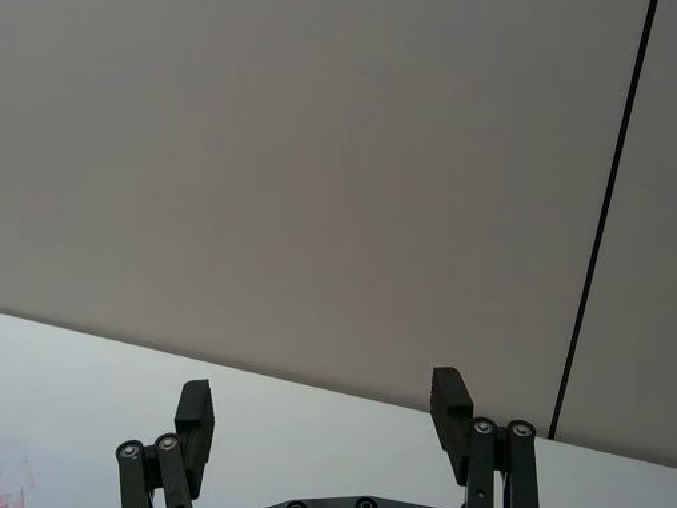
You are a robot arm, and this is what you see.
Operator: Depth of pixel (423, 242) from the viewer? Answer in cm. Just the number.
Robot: 40.4
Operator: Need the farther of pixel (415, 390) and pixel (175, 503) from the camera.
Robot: pixel (415, 390)
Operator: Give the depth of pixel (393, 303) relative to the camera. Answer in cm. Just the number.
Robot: 43.2
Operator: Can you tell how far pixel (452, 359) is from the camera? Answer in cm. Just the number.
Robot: 43.5
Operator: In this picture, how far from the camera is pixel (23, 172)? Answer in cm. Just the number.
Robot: 49.4
